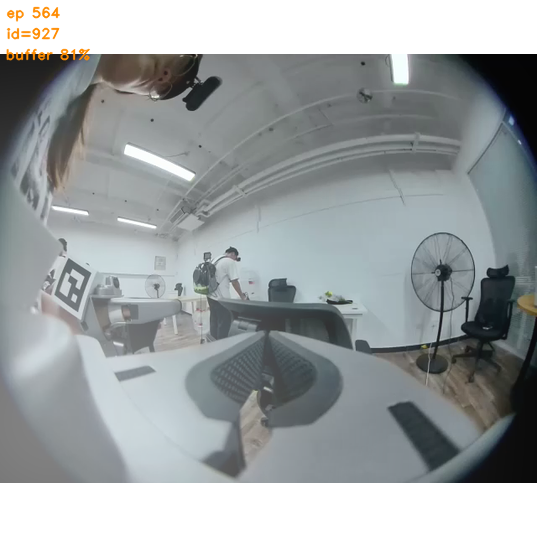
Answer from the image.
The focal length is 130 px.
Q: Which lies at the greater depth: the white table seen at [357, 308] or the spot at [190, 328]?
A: the spot at [190, 328]
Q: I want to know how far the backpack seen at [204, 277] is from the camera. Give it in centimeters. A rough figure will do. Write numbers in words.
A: one hundred sixty centimetres
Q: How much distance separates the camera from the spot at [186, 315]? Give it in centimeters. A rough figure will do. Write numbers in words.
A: three hundred sixty-nine centimetres
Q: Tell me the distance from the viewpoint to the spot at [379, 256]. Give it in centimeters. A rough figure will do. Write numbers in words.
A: one hundred thirty-seven centimetres
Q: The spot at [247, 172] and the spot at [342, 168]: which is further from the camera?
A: the spot at [247, 172]
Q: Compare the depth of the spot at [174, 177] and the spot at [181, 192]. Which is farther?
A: the spot at [181, 192]
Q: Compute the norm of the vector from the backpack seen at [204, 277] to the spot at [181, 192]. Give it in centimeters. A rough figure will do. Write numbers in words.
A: two hundred sixty-five centimetres
